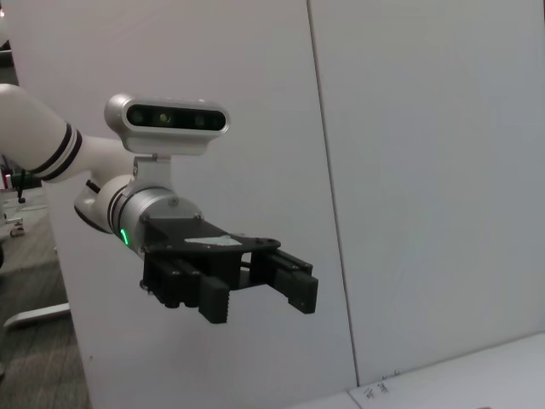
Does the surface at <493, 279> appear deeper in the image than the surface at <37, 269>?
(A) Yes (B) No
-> B
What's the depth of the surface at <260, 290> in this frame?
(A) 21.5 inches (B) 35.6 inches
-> B
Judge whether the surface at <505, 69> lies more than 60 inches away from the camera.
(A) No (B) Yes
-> A
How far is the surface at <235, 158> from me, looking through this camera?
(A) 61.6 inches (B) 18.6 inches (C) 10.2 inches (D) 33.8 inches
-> D
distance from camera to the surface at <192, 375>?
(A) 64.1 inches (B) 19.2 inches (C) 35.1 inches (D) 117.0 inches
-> C
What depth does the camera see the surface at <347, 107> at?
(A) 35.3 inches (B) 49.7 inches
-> A
